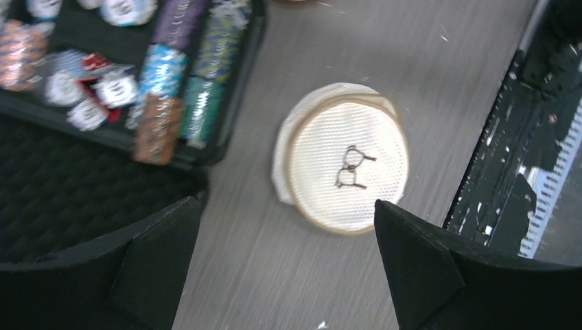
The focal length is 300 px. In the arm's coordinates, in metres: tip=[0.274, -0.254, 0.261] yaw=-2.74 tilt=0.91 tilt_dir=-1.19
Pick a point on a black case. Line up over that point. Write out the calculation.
Black case: at (84, 32)
Spot straight below the gripper: (284, 188)
Error right in the picture ~ -0.227 m
Error up in the picture ~ 0.179 m
Picture right, in the arm's axes = (cos(yaw), sin(yaw)) = (cos(-2.74), sin(-2.74)) = (-0.920, -0.391)
Picture up, in the arm's axes = (-sin(yaw), cos(yaw)) = (0.391, -0.920)
Move = error right * picture right + error up * picture up = -0.227 * (-0.920, -0.391) + 0.179 * (0.391, -0.920) = (0.279, -0.076) m
New position = tip + move = (0.274, -0.254) + (0.279, -0.076) = (0.553, -0.330) m
Distance to move = sqrt(0.279**2 + (-0.076)**2) = 0.289 m
Already lined up (within 0.02 m)? 0.289 >= 0.02, so no
